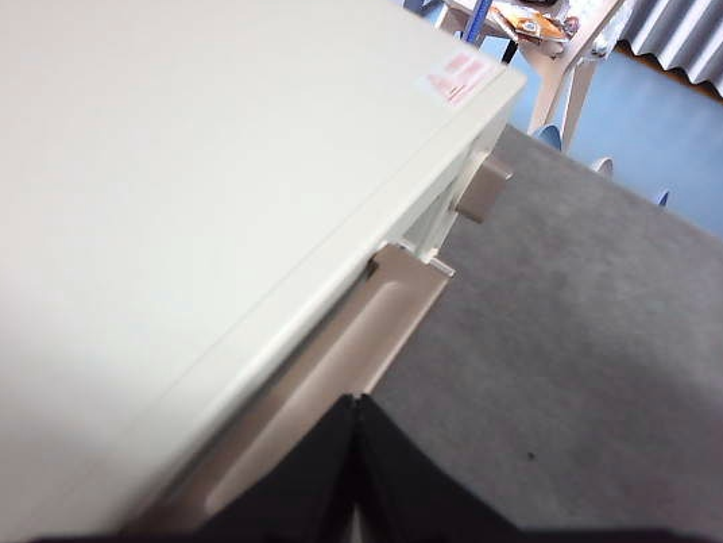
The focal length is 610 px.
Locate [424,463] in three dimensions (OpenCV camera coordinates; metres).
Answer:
(0.010, 0.031, 0.097)

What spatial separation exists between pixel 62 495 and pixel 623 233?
58.2 centimetres

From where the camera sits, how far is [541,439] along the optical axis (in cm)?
41.9

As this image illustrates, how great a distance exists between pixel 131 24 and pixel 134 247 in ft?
0.38

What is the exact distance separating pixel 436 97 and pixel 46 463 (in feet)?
0.70

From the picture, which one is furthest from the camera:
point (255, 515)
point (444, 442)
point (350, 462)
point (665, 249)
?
point (665, 249)

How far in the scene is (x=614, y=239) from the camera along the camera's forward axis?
0.60m

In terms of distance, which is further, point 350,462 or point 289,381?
point 289,381

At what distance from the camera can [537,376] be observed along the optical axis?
456 millimetres

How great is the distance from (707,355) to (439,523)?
1.733 ft

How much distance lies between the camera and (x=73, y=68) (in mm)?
223

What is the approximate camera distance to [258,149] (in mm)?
223

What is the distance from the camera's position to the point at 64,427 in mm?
142

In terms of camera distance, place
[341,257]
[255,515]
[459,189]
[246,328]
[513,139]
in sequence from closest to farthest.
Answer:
[255,515] → [246,328] → [341,257] → [459,189] → [513,139]

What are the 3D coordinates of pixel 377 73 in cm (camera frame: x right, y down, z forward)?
(0.7, -8.8, 27.7)

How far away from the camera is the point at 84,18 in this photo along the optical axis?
243 millimetres

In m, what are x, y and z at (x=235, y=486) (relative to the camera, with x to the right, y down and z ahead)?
(-0.032, 0.055, 0.156)

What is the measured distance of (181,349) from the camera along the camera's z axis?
16.4 centimetres

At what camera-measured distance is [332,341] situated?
0.629 ft

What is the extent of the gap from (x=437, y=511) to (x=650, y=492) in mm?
399

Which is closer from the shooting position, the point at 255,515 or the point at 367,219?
the point at 255,515

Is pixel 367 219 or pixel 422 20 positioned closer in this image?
pixel 367 219

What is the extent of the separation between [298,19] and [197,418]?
0.671 ft
